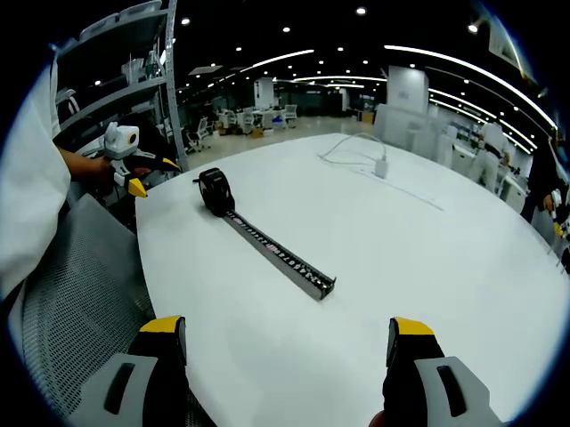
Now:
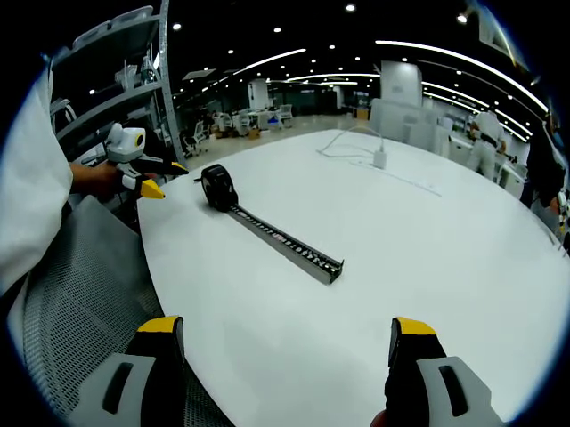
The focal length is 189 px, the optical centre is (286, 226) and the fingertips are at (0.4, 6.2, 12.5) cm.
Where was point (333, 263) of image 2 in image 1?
[326, 279]
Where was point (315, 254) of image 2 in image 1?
[308, 269]
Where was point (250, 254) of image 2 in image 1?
[243, 264]
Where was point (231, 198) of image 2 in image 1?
[227, 204]
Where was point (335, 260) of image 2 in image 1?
[327, 276]
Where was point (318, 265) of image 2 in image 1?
[310, 280]
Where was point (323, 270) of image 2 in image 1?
[315, 286]
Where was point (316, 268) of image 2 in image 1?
[308, 283]
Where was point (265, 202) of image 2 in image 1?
[262, 209]
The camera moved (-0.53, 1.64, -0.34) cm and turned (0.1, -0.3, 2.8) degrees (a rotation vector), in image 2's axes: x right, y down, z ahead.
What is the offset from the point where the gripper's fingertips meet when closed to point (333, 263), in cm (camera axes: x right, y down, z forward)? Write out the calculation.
Same point in image 1: (326, 279)
Lens distortion: too large to triangulate
Depth ≈ 21.4 cm
Right of the camera ≈ 5.5 cm
Down from the camera ≈ 4.3 cm
Offset = (right, down, depth) - fingertips = (5.5, 4.3, 21.4) - (0.4, 6.2, 12.5) = (5.1, -1.9, 8.9) cm
Would the fingertips close on that exact spot? no
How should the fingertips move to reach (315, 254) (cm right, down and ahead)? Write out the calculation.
Same point in image 1: (308, 269)
Lens distortion: small
Corrected for the turn = (308, 269) rotated by (-0.1, 0.3, -2.8) degrees = (311, 268)
Parallax in y = 268 - 254 = 14 px
Pixels from centre = 268 - 226 = 42 px
Depth = (focal length · move down - pixels from centre · move ahead) / parallax = (189 · 1.64 - 42 · (-0.34)) / 14 = (309.96 - (-14.28)) / 14 = 324.24 / 14 = 23.2 cm
Right of the camera = (x - centre x) · depth / focal length = (315 - 286) · 23.2 / 189 = 3.6 cm
Down from the camera = (y - centre y) · depth / focal length = (254 - 226) · 23.2 / 189 = 3.4 cm
Offset = (right, down, depth) - fingertips = (3.6, 3.4, 23.2) - (0.4, 6.2, 12.5) = (3.2, -2.8, 10.7) cm
Would the fingertips close on that exact spot? no
